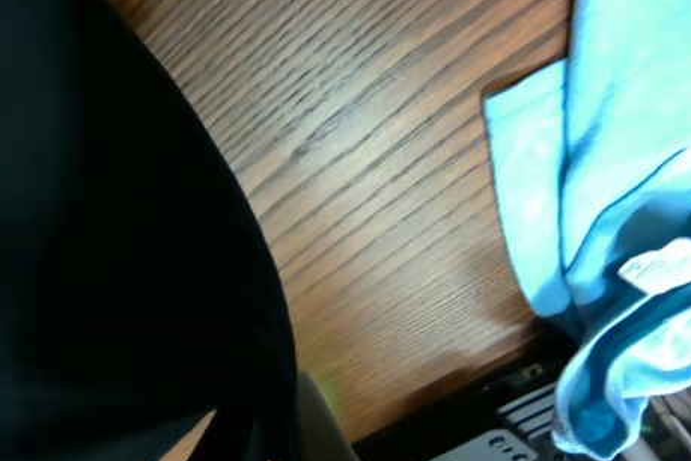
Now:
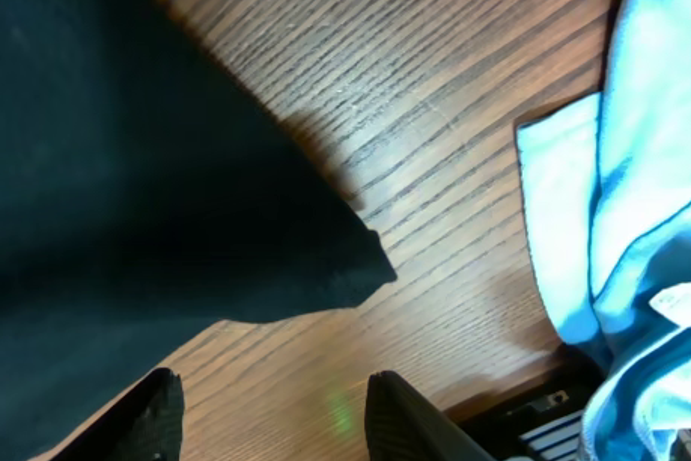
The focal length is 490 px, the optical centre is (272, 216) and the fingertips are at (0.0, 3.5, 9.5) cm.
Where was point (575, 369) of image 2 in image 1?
[549, 342]
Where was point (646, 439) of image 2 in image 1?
[618, 406]
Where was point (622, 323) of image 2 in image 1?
[593, 293]
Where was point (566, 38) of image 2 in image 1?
[530, 3]
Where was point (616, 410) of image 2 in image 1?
[589, 379]
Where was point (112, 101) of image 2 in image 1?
[63, 75]
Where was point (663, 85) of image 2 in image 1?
[629, 49]
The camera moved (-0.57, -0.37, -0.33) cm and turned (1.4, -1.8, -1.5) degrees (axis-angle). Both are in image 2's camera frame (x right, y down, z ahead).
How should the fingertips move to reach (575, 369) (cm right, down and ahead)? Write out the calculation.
In image 1: (549, 342)
Lens distortion: small
Corrected for the turn = (549, 342) rotated by (-1.4, 1.8, 1.5) degrees = (568, 365)
Disparity in x = 568 − 575 = -7 px, too small to triangulate
Estimated depth ≈ 25.8 cm
Right of the camera ≈ 16.2 cm
Down from the camera ≈ 8.2 cm
Offset = (right, down, depth) − fingertips = (16.2, 8.2, 25.8) − (0.0, 3.5, 9.5) = (16.2, 4.7, 16.3) cm
If I closed now, would that point be between the fingertips? no
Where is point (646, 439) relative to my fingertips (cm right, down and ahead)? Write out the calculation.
In image 1: (618, 406)
Lens distortion: small
Corrected for the turn = (618, 406) rotated by (-1.4, 1.8, 1.5) degrees = (640, 434)
Disparity in x = 640 − 646 = -6 px, too small to triangulate
Estimated depth ≈ 21.8 cm
Right of the camera ≈ 16.9 cm
Down from the camera ≈ 10.0 cm
Offset = (right, down, depth) − fingertips = (16.9, 10.0, 21.8) − (0.0, 3.5, 9.5) = (16.9, 6.5, 12.3) cm
If I closed now, would that point be between the fingertips? no
